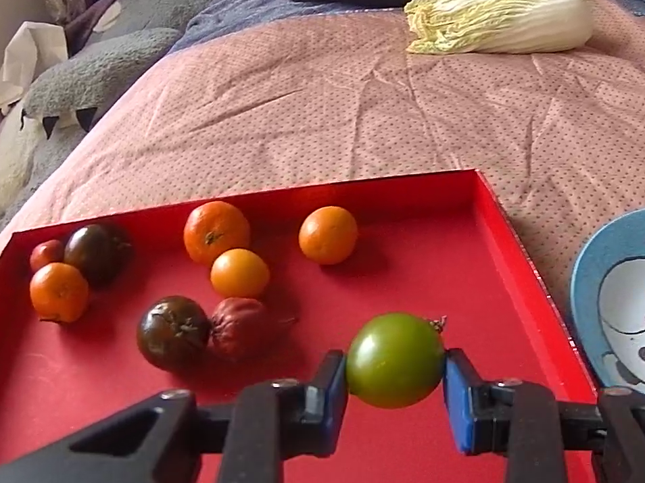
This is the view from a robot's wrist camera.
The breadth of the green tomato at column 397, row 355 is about 2.9 centimeters.
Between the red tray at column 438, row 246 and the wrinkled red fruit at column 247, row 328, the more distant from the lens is the red tray.
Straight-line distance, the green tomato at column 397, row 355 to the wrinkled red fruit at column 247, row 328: 11.9 centimeters.
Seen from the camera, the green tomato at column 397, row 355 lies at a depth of 14.1 centimeters.
